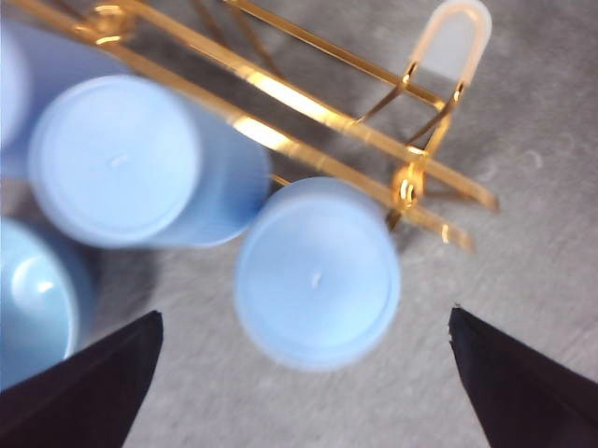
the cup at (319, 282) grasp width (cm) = 5.4
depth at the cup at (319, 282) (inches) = 5.5
